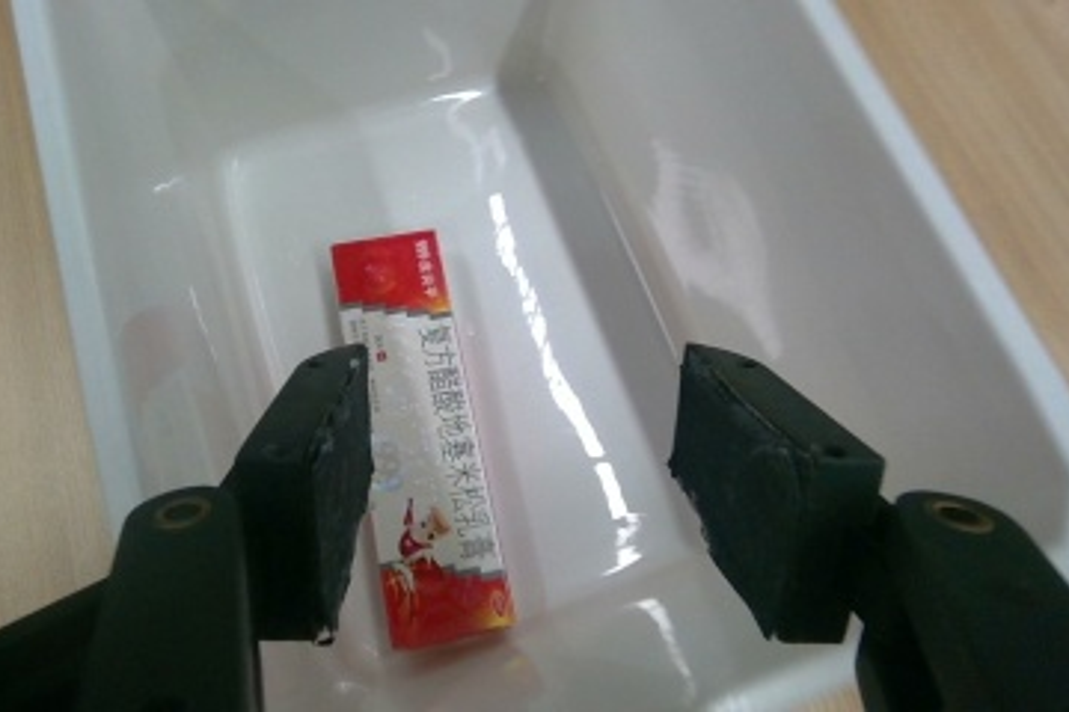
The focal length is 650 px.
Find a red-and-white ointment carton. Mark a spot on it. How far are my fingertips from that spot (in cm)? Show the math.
Where the fingertips would meet: pixel (519, 393), depth: about 11.2 cm
Red-and-white ointment carton: pixel (443, 582), depth: about 20.9 cm
Forward = object depth - fingertip depth = 20.9 - 11.2 = 9.7 cm
Right of the fingertips: about -1.7 cm
Down from the fingertips: about 6.7 cm
Distance = sqrt(forward^2 + right^2 + down^2) = sqrt(9.7^2 + (-1.7)^2 + 6.7^2) = 11.9 cm
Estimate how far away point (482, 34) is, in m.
0.27
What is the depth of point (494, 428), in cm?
24.8
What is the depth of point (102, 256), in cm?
13.2
